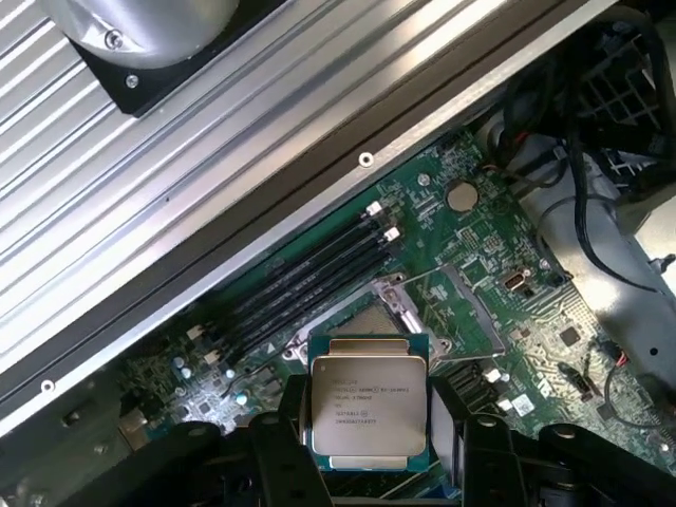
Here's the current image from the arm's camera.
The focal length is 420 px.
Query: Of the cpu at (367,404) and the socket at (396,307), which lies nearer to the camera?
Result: cpu
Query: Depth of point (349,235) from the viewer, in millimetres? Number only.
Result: 289
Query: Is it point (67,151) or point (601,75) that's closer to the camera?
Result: point (601,75)
